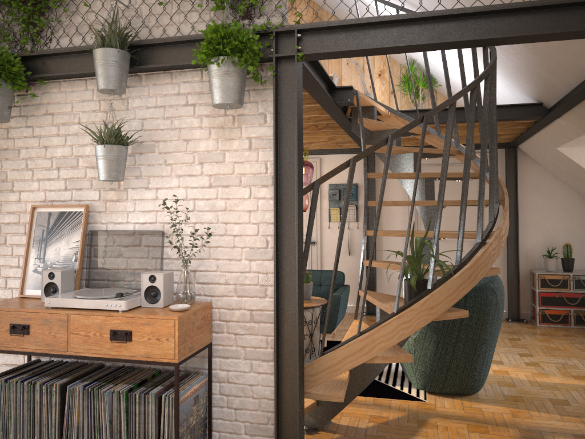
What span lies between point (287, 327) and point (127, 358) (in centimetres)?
85

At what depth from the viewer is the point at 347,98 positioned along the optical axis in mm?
4131

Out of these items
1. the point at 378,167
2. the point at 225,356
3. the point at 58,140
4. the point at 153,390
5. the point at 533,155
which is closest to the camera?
the point at 153,390

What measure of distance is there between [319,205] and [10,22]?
5.02 m

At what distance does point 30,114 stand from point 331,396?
2618 millimetres

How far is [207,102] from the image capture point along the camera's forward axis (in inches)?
119

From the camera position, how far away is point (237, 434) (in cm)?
292

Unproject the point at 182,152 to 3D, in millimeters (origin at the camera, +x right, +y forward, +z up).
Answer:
(-664, 3056, 275)

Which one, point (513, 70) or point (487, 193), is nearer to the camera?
point (513, 70)

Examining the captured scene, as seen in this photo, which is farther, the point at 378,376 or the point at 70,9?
the point at 378,376

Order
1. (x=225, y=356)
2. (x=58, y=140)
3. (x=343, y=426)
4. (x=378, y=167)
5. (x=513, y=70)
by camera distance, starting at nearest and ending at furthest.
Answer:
1. (x=225, y=356)
2. (x=58, y=140)
3. (x=343, y=426)
4. (x=513, y=70)
5. (x=378, y=167)

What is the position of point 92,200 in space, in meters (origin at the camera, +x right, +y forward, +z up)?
(-1.26, 3.20, -0.01)

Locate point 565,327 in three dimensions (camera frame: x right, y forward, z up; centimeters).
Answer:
(347, 643, -165)

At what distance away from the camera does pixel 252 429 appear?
2.90 meters

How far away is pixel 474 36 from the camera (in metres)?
2.62

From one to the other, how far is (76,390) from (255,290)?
3.55 feet

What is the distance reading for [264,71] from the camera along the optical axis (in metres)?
2.94

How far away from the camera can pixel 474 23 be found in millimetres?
2618

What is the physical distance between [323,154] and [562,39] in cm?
505

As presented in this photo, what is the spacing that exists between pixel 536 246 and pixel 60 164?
609cm

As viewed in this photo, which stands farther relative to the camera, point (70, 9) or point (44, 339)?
point (70, 9)

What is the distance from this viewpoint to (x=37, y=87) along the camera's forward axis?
10.9 ft

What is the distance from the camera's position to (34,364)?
313 centimetres
